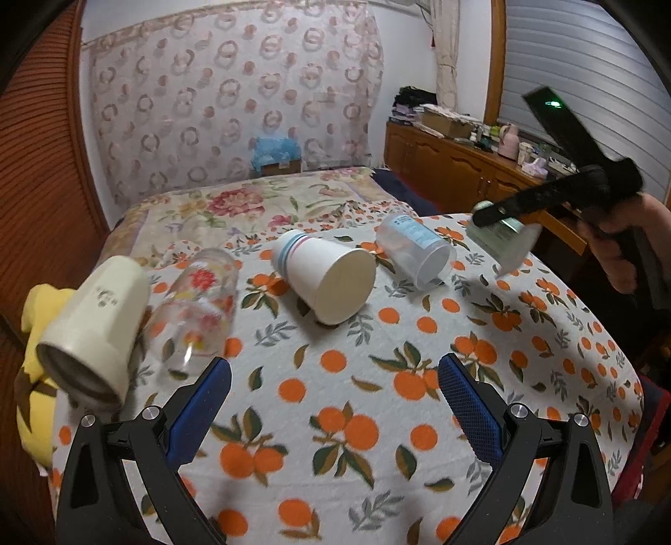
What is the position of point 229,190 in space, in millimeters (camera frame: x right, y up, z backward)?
(-528, 474, -1159)

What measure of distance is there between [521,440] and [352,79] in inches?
88.81

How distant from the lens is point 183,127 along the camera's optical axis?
139.1cm

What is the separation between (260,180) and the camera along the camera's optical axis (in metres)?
1.247

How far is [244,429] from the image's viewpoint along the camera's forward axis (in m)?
0.155

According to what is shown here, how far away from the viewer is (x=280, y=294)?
259mm

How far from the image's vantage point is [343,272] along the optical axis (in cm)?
20.2

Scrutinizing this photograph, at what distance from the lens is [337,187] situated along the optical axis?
121.0 cm

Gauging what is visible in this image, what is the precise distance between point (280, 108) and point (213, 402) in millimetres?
2089

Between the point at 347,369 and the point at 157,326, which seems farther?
the point at 347,369

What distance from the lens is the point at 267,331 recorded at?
0.732 feet

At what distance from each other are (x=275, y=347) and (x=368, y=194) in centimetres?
108.8

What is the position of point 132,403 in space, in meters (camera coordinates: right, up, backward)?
(-0.172, -0.101, -0.152)

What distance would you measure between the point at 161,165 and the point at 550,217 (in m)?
2.533

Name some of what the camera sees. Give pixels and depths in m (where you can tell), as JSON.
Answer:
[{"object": "ribbed wooden door", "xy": [42, 167]}, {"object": "floral cover", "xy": [260, 201], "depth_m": 1.058}, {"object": "cream cup", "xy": [94, 323]}, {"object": "white paper cup", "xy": [325, 279], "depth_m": 0.192}, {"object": "wooden cabinet", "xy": [457, 167], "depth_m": 1.405}, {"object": "floral glass", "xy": [196, 302]}]

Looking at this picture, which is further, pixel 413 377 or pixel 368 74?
pixel 368 74

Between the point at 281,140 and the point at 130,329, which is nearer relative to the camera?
the point at 130,329

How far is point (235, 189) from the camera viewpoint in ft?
3.814
